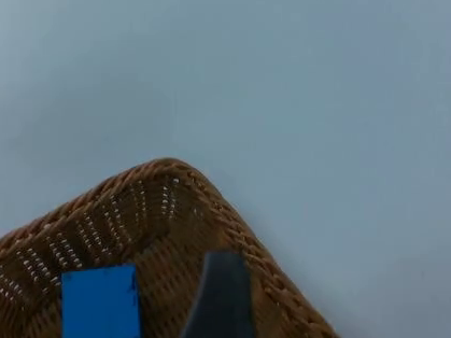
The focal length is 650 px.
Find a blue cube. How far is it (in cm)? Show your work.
Position in the image: (101, 325)
Edge pixels: (61, 313), (138, 310)
Size in the image = √((138 - 61)² + (313 - 310)²) = 77 px
Actual size ≈ 4.8 cm
Distance from the camera = focal length × actual size / size in the image = 650 × 4.8 / 77 = 40.5 cm
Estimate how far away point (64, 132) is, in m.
0.578
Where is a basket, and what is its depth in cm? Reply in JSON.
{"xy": [154, 216], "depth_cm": 49.6}
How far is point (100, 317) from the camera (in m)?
0.415
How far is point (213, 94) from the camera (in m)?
0.602
